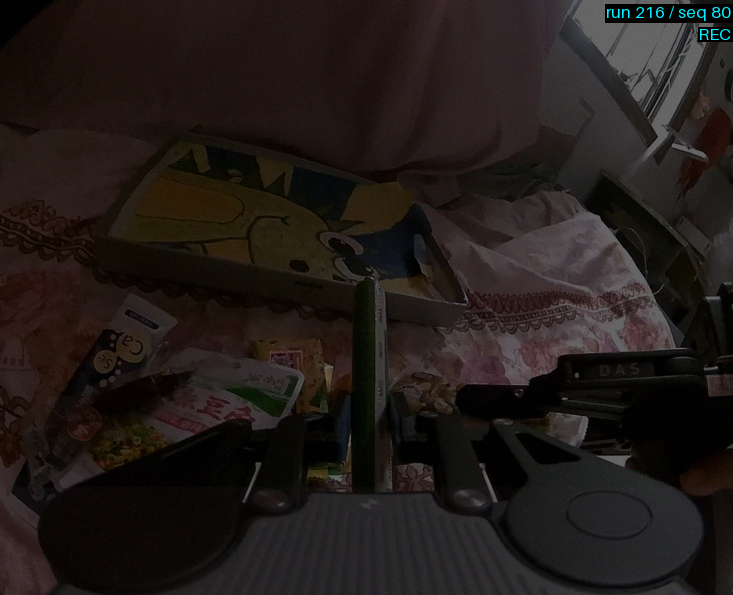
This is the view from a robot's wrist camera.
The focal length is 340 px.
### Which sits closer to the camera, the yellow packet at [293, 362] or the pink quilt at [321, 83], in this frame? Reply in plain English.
Of the pink quilt at [321, 83] and the yellow packet at [293, 362], the one nearer the lens is the yellow packet.

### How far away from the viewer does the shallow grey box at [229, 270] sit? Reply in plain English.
The range from the camera to the shallow grey box at [229, 270] is 25.1 centimetres.

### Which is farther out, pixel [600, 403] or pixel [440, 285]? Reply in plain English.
Comparing pixel [440, 285] and pixel [600, 403], the more distant object is pixel [440, 285].

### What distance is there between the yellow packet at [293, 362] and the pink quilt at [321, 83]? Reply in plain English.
From the yellow packet at [293, 362] to the pink quilt at [321, 83] it is 47.0 centimetres.

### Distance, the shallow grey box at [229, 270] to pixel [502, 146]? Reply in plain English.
Pixel [502, 146] lies at a distance from the shallow grey box at [229, 270] of about 53.3 centimetres.

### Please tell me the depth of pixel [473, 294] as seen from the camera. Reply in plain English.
The distance from the camera to pixel [473, 294] is 41.4 centimetres.

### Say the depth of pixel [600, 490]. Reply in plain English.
The z-distance from the camera to pixel [600, 490] is 5.3 centimetres.

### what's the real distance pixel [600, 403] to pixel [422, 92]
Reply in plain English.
Taking depth into account, pixel [600, 403] and pixel [422, 92] are 51.8 centimetres apart.

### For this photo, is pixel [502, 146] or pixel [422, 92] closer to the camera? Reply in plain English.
Of pixel [502, 146] and pixel [422, 92], nearest the camera position is pixel [422, 92].

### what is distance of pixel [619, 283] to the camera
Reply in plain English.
Pixel [619, 283] sits 54.7 centimetres from the camera.

